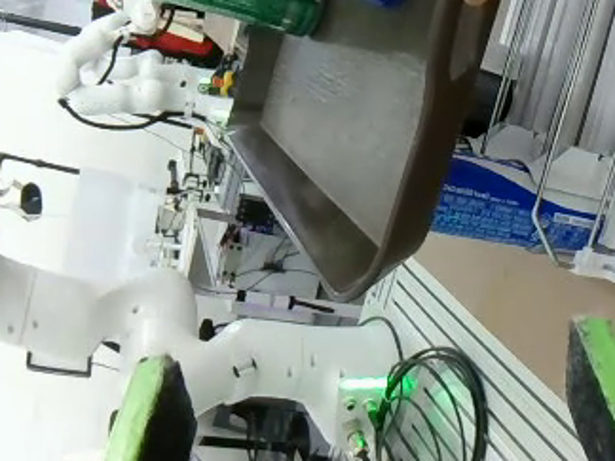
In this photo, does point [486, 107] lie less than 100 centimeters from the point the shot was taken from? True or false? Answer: true
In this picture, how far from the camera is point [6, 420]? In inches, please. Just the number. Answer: 142
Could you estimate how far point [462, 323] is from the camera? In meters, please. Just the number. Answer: 0.87
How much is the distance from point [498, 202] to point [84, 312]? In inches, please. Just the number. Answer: 26
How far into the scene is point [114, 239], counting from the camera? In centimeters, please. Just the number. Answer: 299
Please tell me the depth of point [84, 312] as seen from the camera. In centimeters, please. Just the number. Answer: 89
